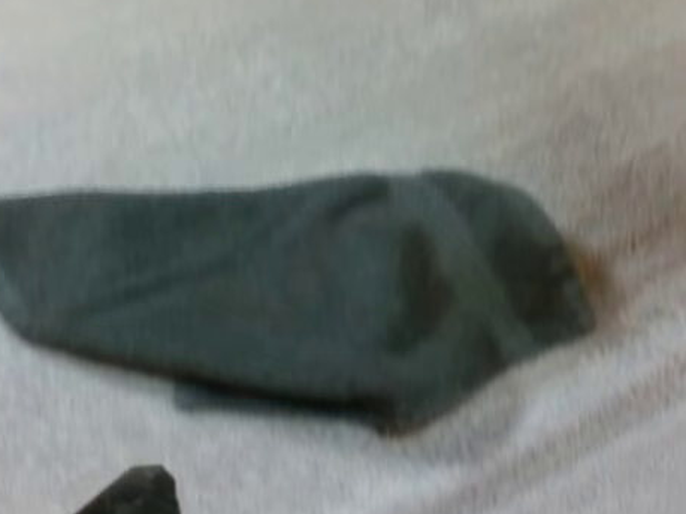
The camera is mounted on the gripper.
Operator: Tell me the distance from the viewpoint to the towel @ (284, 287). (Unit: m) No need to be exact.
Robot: 0.47 meters
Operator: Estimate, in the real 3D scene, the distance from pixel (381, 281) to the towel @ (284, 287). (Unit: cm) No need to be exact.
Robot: 5 centimeters
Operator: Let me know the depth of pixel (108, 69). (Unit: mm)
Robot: 592 millimeters
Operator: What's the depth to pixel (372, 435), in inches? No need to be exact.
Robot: 17 inches
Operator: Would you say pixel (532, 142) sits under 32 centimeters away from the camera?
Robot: No
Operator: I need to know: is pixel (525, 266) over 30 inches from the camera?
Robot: No
